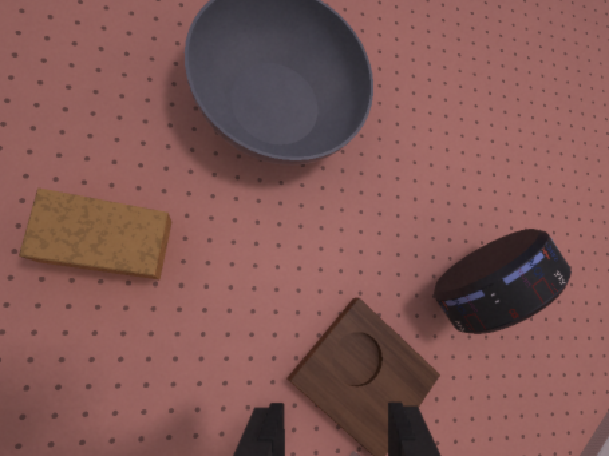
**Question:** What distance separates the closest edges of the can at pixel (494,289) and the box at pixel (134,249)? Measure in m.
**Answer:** 0.180 metres

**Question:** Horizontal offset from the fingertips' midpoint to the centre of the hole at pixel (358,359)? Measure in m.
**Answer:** 0.050 metres

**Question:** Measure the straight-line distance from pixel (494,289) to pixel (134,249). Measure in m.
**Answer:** 0.211 metres

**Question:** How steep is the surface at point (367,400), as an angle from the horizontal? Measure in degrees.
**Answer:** 0°

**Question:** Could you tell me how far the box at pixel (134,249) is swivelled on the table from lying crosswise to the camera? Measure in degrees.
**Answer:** 8°

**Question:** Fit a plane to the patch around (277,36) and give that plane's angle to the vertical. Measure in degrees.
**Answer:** 45°

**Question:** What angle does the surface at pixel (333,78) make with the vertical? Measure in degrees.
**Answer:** 44°

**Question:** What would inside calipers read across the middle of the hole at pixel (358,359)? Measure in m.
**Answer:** 0.037 metres

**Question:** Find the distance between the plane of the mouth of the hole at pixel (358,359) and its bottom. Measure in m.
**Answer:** 0.006 metres

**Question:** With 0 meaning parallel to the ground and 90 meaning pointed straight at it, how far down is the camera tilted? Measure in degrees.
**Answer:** 71°

